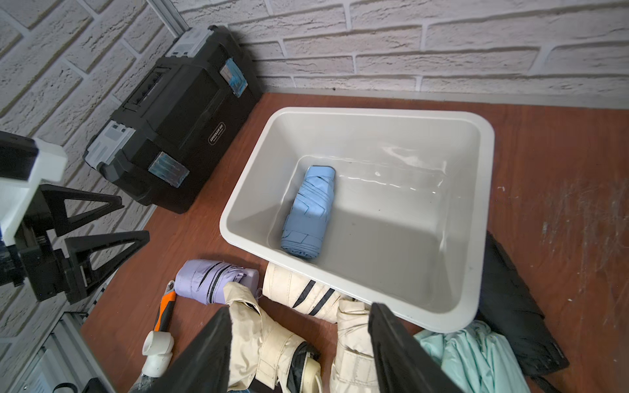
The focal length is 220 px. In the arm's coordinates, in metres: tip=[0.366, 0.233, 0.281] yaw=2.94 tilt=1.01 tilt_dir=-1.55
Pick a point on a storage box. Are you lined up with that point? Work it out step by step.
Storage box: at (400, 255)
Going straight down, the gripper lands at: (359, 322)
Offset right in the picture: about 0.063 m
Offset up in the picture: about 0.084 m
Picture right, in the arm's axes = (cos(yaw), sin(yaw)) = (cos(2.94), sin(2.94)) = (-0.980, 0.200)
Picture up, in the arm's axes = (-sin(yaw), cos(yaw)) = (-0.200, -0.980)
Move = offset right * picture right + offset up * picture up = 0.063 * (-0.980, 0.200) + 0.084 * (-0.200, -0.980) = (-0.079, -0.070) m
Goal = tip + move = (0.366, 0.233) + (-0.079, -0.070) = (0.287, 0.163) m
Length of the move = sqrt((-0.079)^2 + (-0.070)^2) = 0.106 m
Lined up (within 0.02 m)? 0.106 >= 0.02, so no
